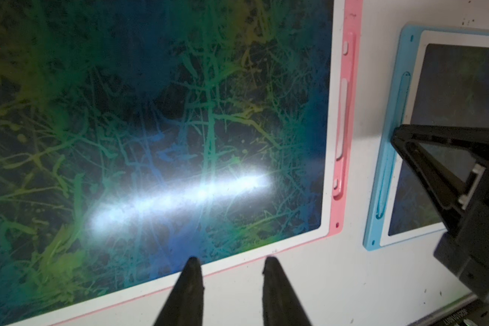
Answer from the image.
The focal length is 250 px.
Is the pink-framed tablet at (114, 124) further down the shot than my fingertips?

no

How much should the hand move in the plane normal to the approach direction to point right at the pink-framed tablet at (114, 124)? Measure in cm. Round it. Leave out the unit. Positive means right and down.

[-7, -3]

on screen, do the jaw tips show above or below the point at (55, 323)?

above

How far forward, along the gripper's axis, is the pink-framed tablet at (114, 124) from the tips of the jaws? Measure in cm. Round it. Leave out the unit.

6

